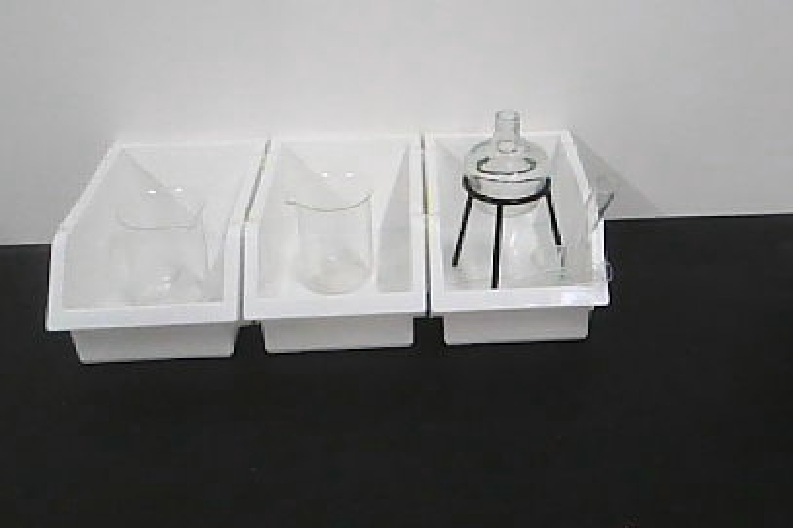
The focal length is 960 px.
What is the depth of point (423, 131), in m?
1.001
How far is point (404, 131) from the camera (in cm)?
100.1
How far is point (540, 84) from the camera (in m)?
0.996
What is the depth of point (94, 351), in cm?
83.5
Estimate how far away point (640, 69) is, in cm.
99.1
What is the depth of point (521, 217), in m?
1.035
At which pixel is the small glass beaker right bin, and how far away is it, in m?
(583, 250), 0.840 m
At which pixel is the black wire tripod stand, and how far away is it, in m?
(499, 203), 0.871 m
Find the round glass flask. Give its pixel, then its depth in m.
(507, 178), 0.875 m
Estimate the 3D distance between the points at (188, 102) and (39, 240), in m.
0.232
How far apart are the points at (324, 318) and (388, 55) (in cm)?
28.4
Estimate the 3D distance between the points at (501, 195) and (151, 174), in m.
0.377
